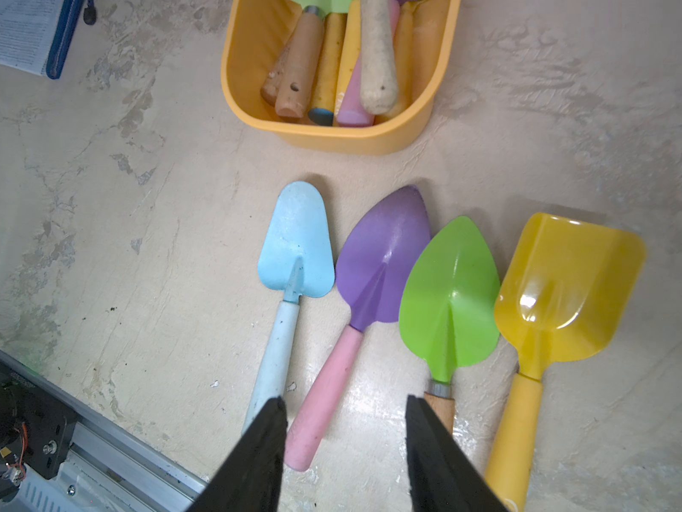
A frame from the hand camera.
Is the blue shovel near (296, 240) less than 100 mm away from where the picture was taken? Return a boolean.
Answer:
false
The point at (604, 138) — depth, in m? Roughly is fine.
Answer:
0.20 m
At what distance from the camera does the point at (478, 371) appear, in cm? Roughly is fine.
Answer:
22 cm
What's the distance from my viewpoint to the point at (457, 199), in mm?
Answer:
229 mm
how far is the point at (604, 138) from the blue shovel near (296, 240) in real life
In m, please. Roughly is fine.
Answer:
0.24 m
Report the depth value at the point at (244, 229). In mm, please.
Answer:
284 mm
